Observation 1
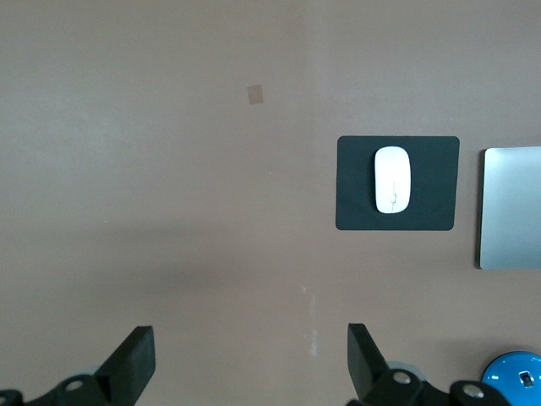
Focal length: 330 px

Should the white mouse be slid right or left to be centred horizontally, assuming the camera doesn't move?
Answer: Left.
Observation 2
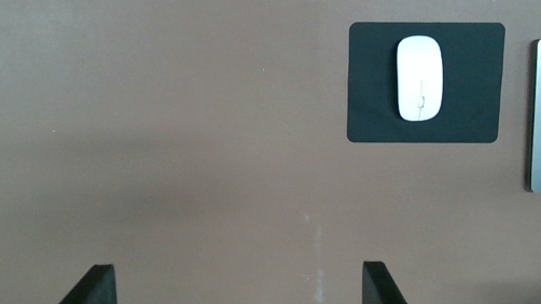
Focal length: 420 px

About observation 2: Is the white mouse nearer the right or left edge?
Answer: Right.
